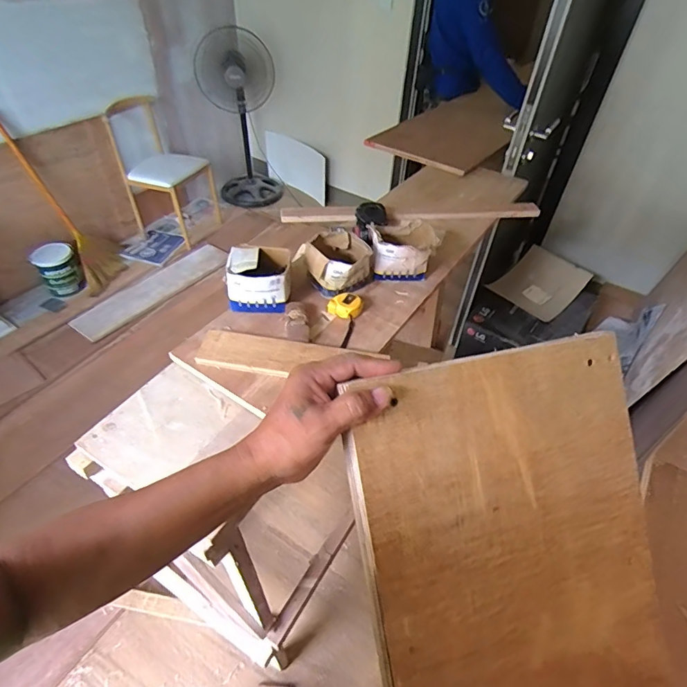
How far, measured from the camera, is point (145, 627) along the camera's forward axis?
4.188 feet

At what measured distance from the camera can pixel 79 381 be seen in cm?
174.8

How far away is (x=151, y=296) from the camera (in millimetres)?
2107

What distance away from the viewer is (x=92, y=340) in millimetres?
1899

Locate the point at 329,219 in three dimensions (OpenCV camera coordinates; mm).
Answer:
(-37, -336, 1228)

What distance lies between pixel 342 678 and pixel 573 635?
3.341 feet

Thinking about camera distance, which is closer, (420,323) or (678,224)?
(420,323)

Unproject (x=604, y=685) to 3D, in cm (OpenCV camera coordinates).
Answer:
(25.4, 33.3, 44.1)

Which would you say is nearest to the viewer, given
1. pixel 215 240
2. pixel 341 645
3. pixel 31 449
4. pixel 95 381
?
pixel 341 645

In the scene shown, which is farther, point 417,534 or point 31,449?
point 31,449

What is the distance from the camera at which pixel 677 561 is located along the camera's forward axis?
0.768m

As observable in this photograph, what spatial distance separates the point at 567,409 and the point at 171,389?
673mm

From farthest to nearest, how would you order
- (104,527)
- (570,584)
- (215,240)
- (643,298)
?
1. (215,240)
2. (643,298)
3. (570,584)
4. (104,527)

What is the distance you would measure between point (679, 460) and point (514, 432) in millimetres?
704

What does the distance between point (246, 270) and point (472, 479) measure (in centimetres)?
64.5

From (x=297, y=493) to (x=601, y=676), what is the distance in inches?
47.04

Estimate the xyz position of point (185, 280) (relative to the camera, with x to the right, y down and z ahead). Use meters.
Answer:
(-0.768, -0.305, 2.209)

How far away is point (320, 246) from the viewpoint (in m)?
1.037

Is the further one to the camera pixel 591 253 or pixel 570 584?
pixel 591 253

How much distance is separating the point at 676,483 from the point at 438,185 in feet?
3.229

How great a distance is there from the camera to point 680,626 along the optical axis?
703 millimetres

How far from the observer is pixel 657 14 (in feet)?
5.225

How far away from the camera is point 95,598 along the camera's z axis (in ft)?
1.232
